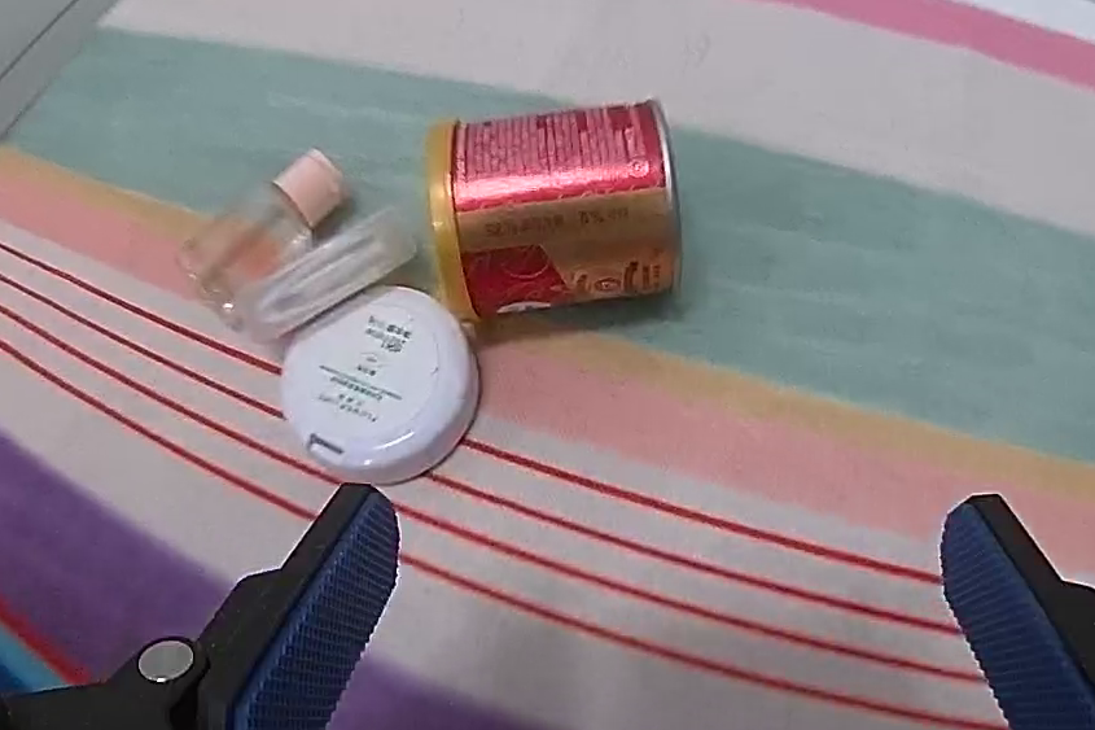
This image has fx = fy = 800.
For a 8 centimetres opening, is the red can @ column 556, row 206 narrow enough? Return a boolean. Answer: true
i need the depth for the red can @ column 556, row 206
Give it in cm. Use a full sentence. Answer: The red can @ column 556, row 206 sits 19.5 centimetres from the camera.
